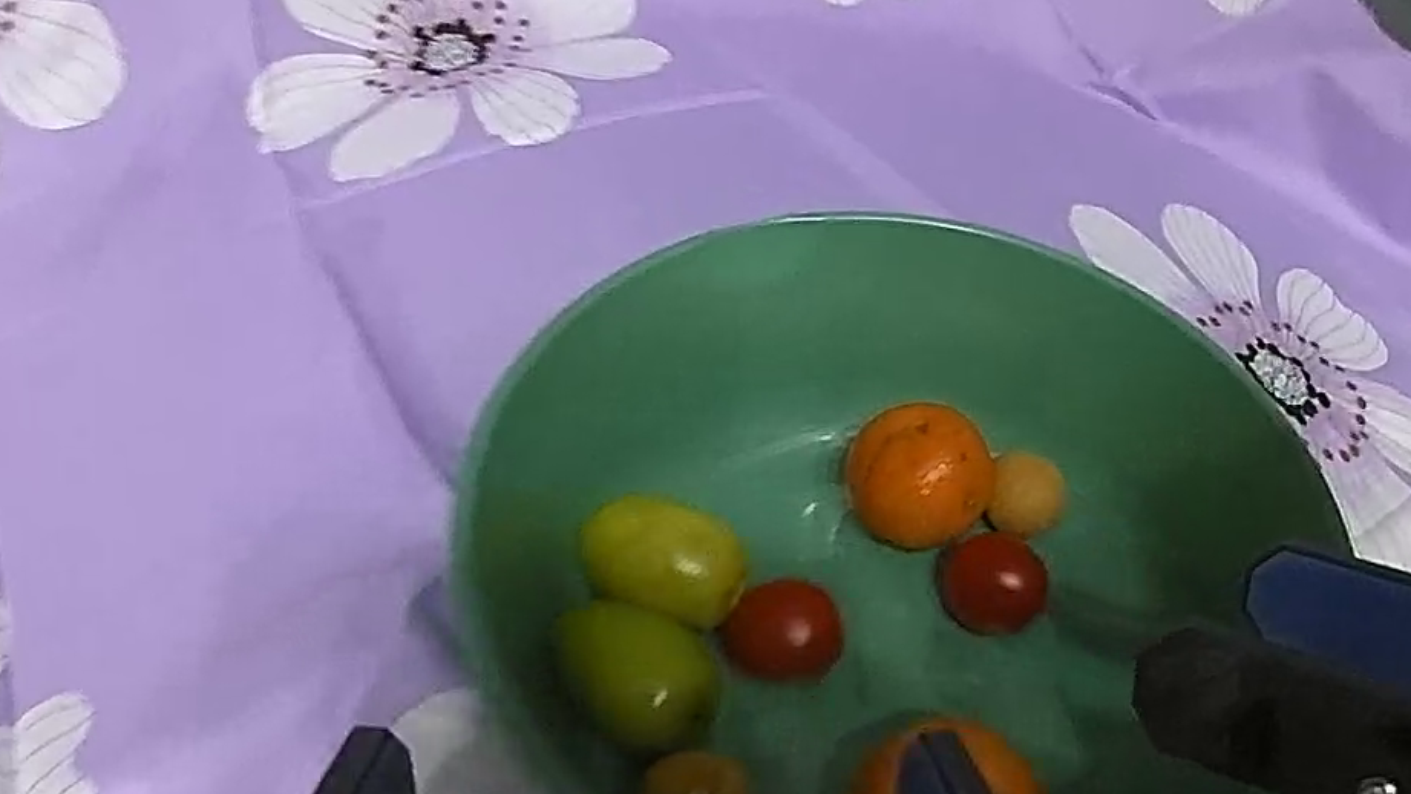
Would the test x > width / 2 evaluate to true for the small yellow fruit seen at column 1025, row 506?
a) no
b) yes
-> b
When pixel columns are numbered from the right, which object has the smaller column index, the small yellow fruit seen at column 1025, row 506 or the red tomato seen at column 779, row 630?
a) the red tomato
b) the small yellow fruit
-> b
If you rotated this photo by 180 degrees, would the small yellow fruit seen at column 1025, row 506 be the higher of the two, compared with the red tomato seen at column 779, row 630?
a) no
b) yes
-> a
